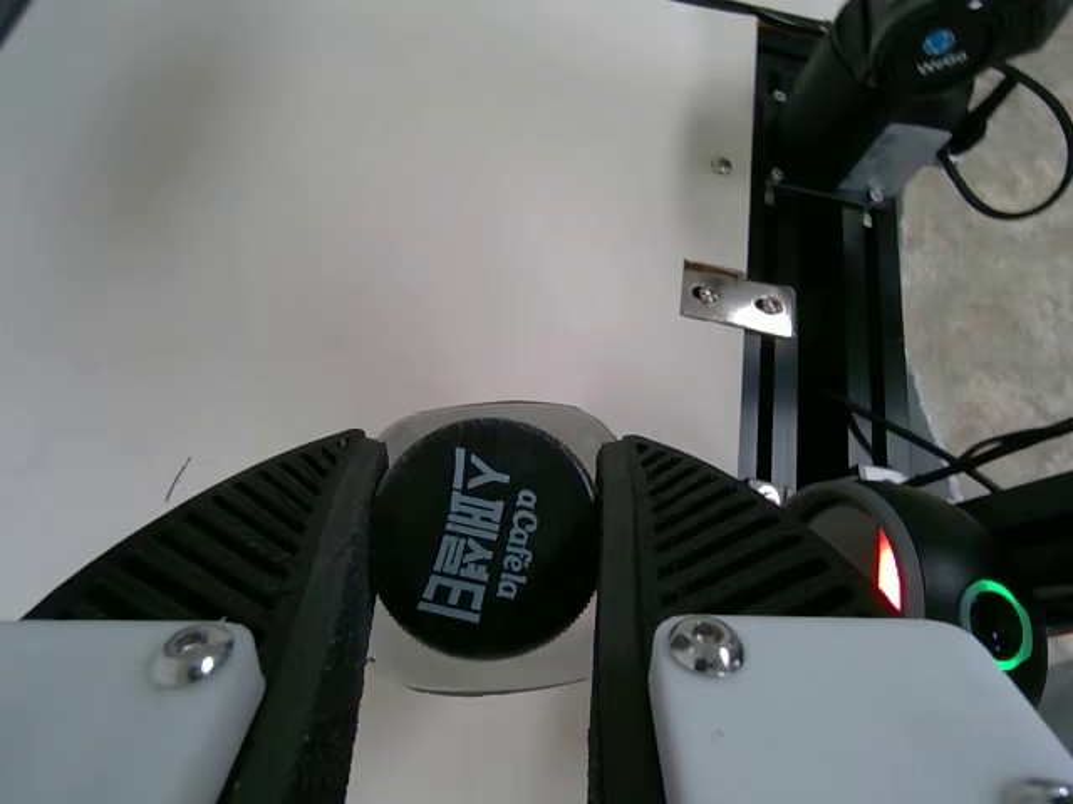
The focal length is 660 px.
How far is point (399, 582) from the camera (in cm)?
10.5
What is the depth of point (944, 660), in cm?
6.5
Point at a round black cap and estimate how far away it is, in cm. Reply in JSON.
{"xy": [487, 545], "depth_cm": 10.6}
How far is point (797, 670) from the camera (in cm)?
6.5
